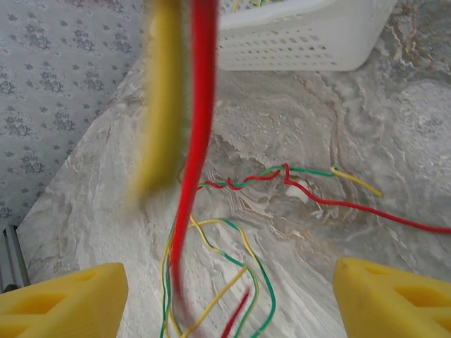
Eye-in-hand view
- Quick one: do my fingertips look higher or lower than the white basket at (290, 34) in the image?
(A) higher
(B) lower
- (B) lower
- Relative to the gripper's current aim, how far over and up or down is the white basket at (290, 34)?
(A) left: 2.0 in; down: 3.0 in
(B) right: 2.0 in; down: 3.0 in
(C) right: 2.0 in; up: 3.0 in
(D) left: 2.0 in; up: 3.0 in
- (C) right: 2.0 in; up: 3.0 in
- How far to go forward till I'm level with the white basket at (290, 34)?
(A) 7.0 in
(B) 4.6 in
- (A) 7.0 in
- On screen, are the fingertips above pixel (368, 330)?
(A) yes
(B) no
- (A) yes
